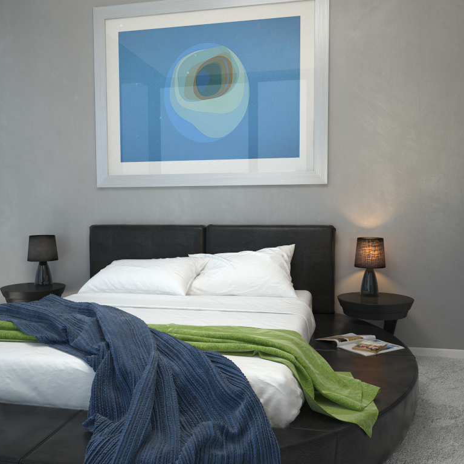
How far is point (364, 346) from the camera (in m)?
3.023
